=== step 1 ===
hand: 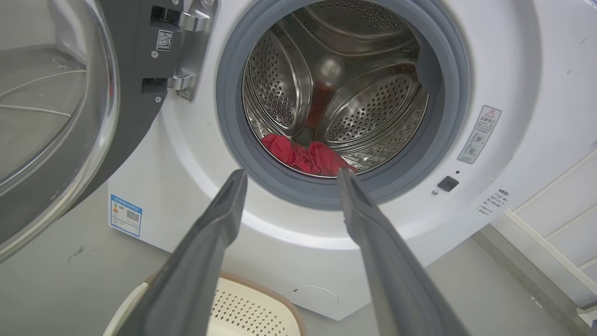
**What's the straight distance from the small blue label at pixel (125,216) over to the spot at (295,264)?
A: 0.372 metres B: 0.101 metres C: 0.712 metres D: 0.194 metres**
A: 0.372 metres

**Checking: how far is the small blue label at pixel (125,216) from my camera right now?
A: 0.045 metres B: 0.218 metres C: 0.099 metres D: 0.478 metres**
D: 0.478 metres

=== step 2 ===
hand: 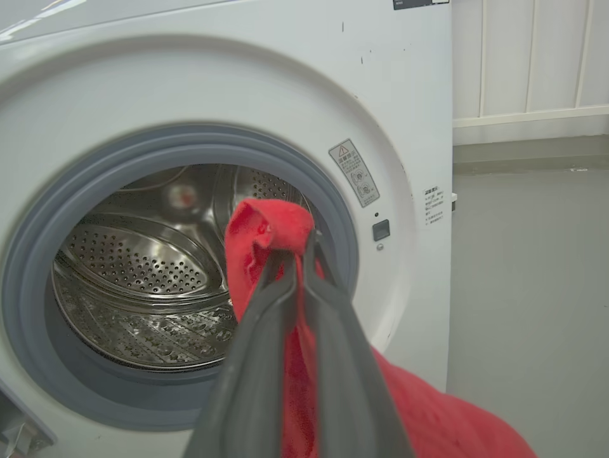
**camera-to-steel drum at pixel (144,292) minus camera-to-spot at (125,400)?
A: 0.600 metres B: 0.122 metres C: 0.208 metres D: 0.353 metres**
D: 0.353 metres

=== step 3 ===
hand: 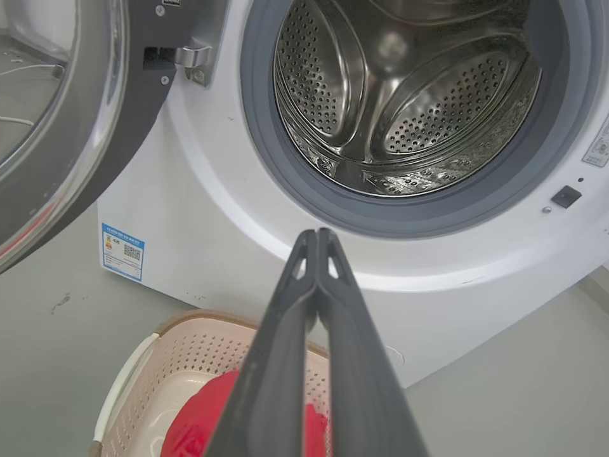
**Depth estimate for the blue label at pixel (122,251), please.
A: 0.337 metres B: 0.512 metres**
B: 0.512 metres

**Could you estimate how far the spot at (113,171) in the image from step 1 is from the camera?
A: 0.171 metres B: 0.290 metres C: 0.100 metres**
B: 0.290 metres

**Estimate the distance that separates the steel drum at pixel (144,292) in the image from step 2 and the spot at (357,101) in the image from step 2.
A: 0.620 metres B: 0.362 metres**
A: 0.620 metres

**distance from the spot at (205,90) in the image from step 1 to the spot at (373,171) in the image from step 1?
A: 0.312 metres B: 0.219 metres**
A: 0.312 metres

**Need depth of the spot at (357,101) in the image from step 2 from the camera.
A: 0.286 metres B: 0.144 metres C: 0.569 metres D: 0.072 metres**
A: 0.286 metres

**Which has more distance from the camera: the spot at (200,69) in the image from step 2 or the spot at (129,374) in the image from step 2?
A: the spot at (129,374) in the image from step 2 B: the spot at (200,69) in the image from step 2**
A: the spot at (129,374) in the image from step 2

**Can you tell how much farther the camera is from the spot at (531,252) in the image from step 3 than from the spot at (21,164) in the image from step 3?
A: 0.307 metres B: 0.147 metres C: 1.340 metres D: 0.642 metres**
B: 0.147 metres

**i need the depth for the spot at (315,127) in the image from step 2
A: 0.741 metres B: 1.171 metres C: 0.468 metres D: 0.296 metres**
D: 0.296 metres

